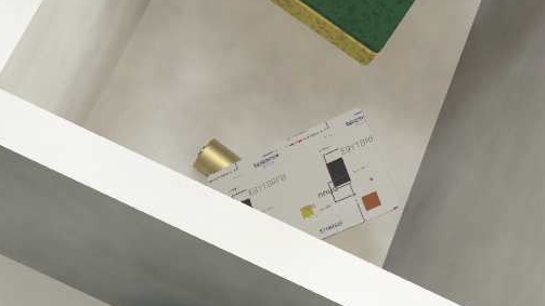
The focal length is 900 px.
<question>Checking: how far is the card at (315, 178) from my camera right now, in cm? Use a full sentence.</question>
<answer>Along the camera's viewing axis, the card at (315, 178) is 43.7 cm out.</answer>
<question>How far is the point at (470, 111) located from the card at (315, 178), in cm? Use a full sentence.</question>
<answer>The point at (470, 111) and the card at (315, 178) sit about 8.5 cm from each other.</answer>
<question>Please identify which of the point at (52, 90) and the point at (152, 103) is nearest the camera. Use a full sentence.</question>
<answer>Between the point at (52, 90) and the point at (152, 103), the lens is nearest to the point at (52, 90).</answer>
